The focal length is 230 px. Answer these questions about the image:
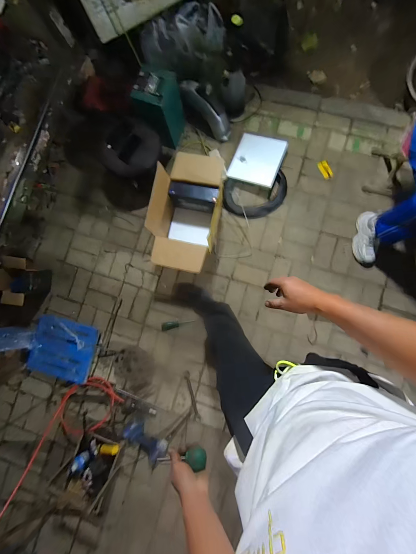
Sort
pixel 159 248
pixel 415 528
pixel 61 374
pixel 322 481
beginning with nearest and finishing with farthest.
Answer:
pixel 415 528 < pixel 322 481 < pixel 159 248 < pixel 61 374

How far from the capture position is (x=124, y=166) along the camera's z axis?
3.887 ft

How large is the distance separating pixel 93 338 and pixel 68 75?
138.3 cm

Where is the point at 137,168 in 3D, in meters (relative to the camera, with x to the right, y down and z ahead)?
(-0.356, -0.551, 1.186)

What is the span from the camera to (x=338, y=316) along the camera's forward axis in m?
0.407

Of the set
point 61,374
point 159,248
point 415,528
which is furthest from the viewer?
point 61,374

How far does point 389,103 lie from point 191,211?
156.6 centimetres

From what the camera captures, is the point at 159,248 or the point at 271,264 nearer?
the point at 159,248

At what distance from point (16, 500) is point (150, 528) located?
0.741 m

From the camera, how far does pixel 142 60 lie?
1.270 metres

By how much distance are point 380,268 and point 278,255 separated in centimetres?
53.9

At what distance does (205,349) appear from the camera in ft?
4.125

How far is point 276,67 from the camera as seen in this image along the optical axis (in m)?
1.318

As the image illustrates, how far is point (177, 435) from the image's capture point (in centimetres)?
121.9

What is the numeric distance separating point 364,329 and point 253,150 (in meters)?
1.211

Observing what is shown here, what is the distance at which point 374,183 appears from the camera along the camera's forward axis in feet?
4.007

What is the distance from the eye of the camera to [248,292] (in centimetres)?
127.6

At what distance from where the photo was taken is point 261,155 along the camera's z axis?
49.93 inches

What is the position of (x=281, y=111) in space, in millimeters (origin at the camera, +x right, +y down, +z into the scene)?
(430, -975, 1374)

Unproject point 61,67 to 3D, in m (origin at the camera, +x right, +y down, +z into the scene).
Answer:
(-0.735, -1.051, 1.173)

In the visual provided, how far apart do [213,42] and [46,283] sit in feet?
5.182

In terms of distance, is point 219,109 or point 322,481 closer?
point 322,481

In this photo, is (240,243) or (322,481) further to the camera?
(240,243)
